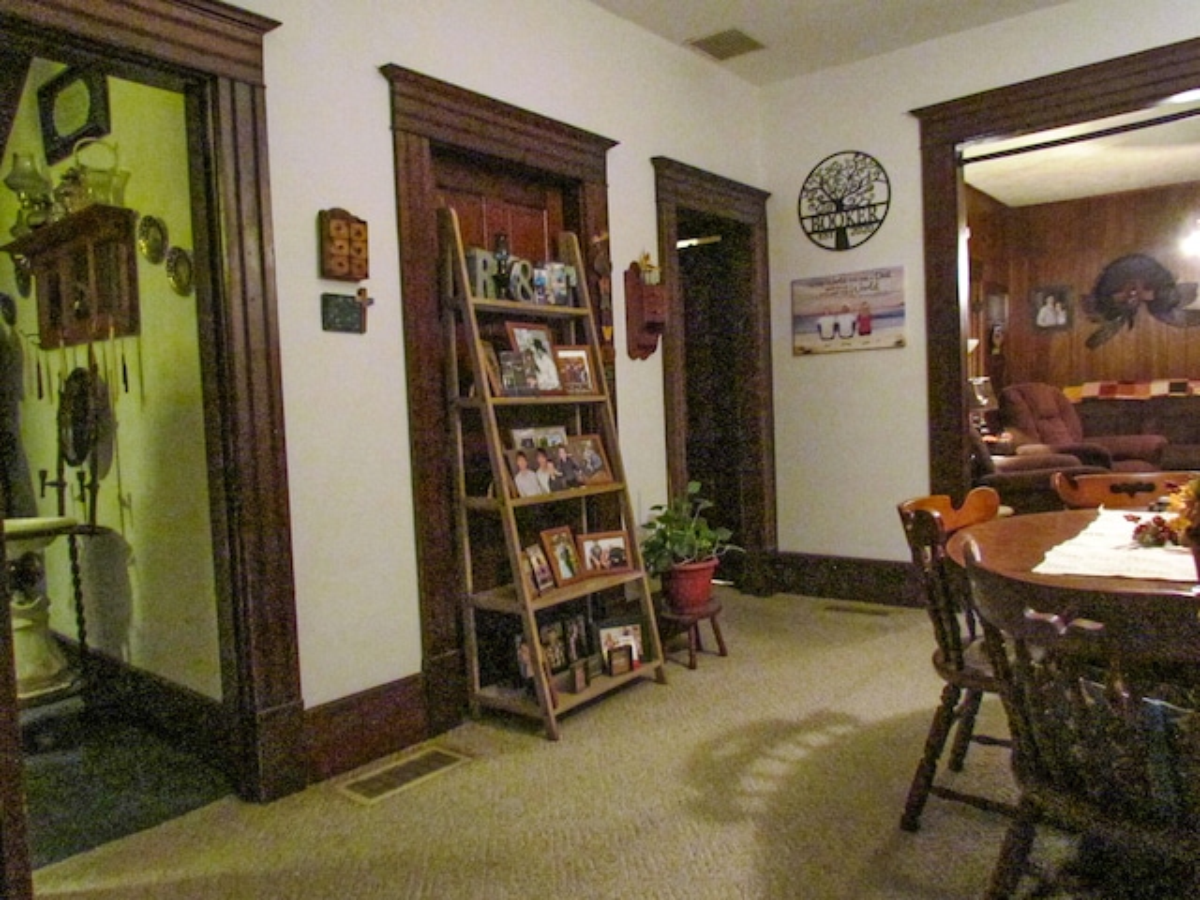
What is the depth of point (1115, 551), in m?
1.740
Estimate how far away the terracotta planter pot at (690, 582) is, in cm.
349.6
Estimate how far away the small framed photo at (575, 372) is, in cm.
328.3
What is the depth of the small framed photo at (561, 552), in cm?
311.1
